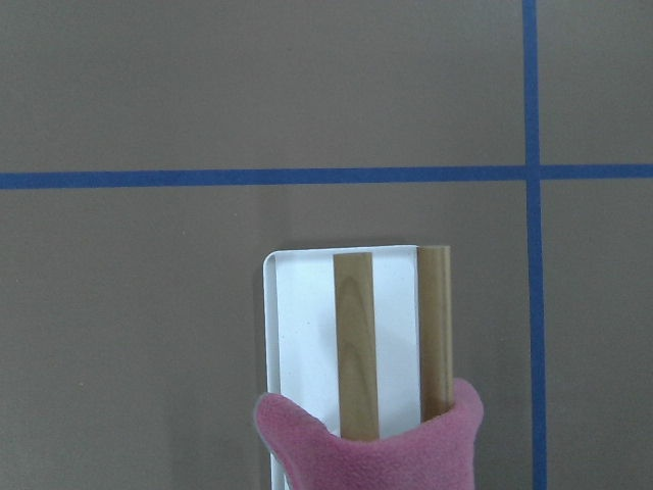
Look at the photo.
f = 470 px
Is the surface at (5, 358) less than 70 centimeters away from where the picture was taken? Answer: yep
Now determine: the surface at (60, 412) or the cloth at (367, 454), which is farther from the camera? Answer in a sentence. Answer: Of the surface at (60, 412) and the cloth at (367, 454), the one farther from the camera is the surface at (60, 412).
